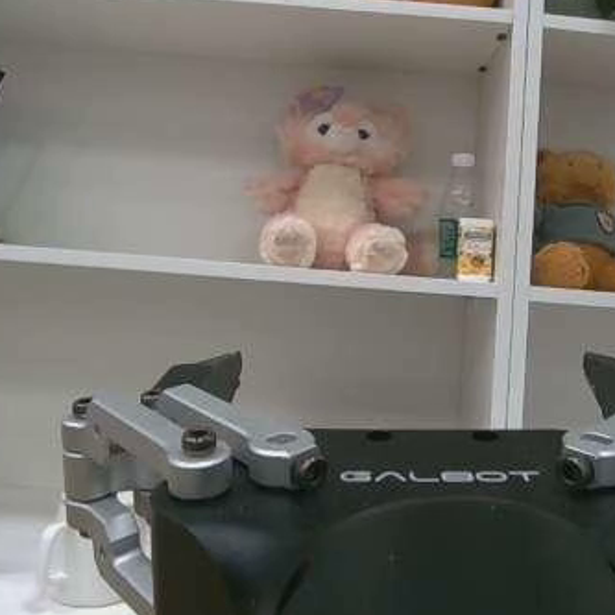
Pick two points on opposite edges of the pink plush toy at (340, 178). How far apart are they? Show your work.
True span ≈ 20.0 cm
Opposite edges: (277, 173), (421, 185)
Apparent span = sqrt((421 - 277)^2 + (185 - 173)^2) = 144 px
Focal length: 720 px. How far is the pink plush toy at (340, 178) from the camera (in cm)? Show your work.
Depth = focal length * true span / apparent span = 720 * 20.0 / 144 = 100.0 cm
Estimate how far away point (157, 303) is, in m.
1.08
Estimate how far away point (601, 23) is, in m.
0.92
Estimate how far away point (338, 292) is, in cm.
109.4
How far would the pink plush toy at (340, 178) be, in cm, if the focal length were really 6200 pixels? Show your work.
Depth = focal length * true span / apparent span = 6200 * 20.0 / 144 = 861.1 cm
